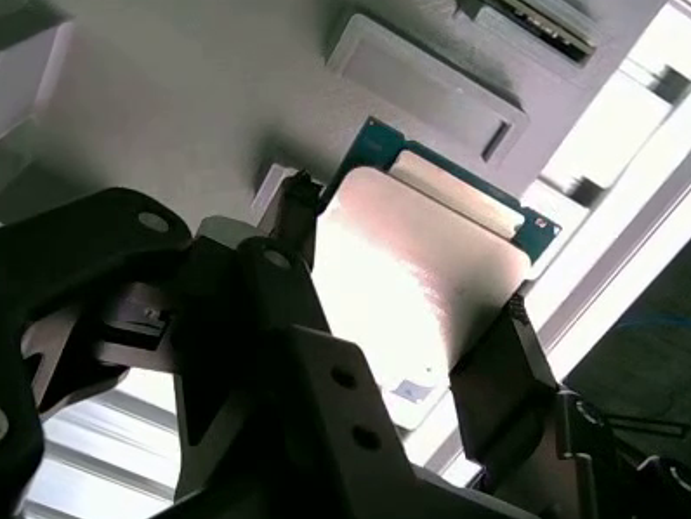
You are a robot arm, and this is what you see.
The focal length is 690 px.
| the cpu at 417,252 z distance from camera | 6 inches |
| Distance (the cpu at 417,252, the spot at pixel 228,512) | 3 inches |
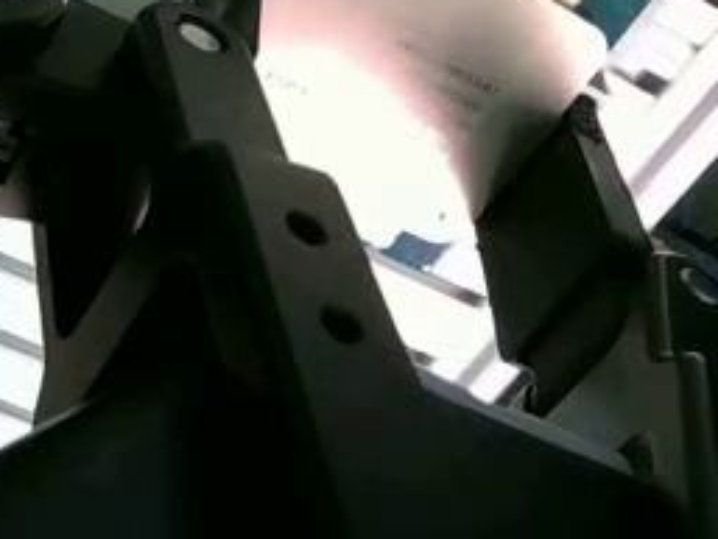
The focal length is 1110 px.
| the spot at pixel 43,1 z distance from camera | 4 inches |
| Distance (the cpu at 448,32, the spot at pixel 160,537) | 4 inches |
